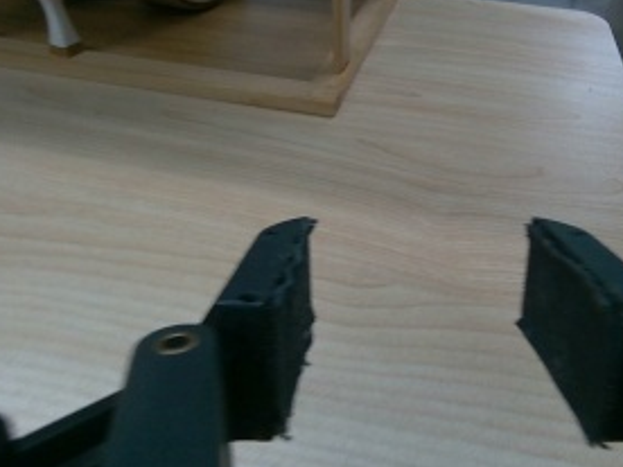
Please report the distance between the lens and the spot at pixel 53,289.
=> 8.1 in.
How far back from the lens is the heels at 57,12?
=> 12.5 in.
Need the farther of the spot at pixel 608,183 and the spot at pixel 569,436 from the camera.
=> The spot at pixel 608,183.
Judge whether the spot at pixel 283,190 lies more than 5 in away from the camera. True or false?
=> True.
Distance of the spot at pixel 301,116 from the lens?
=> 11.3 in.
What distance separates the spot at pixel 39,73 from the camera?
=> 13.1 in.
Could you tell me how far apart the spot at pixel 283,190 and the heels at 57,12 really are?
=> 7.8 in.
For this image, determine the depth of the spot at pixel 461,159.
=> 10.0 in.
